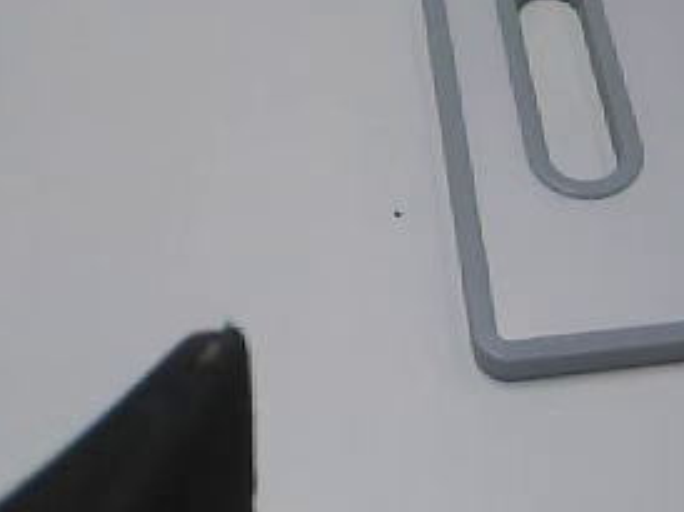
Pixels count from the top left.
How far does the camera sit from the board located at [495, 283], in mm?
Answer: 388 mm
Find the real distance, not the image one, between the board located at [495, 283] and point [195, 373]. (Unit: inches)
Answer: 11.2 in
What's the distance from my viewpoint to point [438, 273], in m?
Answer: 0.396 m
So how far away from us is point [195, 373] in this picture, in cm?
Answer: 11.0 cm
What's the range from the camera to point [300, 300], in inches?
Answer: 15.6 in
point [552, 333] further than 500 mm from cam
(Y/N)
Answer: N
